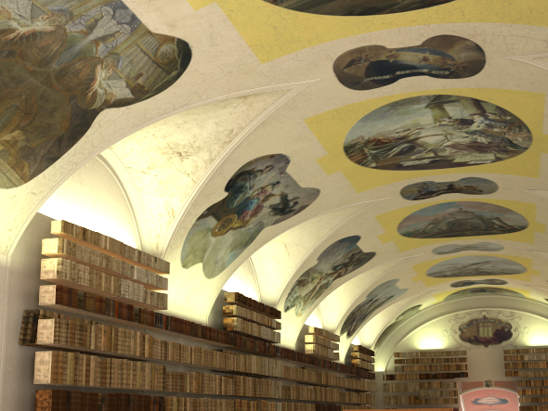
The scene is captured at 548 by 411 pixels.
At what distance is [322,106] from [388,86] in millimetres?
1224

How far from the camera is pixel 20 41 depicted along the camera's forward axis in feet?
32.2

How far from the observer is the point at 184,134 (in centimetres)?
1465

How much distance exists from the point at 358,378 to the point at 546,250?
1313cm

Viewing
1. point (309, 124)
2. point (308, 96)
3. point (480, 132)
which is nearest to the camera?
point (308, 96)

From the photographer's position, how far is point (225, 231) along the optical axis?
17.7 m

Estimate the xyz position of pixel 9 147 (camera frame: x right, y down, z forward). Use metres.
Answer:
(-3.47, -0.75, 10.92)

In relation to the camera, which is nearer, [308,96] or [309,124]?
[308,96]

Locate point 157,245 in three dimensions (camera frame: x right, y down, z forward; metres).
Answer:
(-2.27, 0.78, 16.10)

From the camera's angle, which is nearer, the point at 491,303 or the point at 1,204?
the point at 1,204

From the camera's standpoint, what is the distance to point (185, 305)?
17.8m

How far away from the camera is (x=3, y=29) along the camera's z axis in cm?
949

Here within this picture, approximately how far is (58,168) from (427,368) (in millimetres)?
29213

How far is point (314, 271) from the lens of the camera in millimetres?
24205

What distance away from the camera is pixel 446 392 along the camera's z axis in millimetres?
37579

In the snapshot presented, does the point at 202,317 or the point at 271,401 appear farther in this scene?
the point at 271,401

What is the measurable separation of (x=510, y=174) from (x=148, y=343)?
31.2ft

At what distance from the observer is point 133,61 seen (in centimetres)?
1131

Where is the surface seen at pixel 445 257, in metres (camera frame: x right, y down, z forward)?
(6.17, 1.87, 29.49)

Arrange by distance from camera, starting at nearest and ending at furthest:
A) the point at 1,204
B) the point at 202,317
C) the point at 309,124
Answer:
the point at 1,204 < the point at 309,124 < the point at 202,317

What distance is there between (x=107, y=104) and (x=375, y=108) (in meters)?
5.48

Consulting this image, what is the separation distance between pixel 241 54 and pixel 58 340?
493 centimetres

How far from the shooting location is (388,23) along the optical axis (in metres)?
12.1
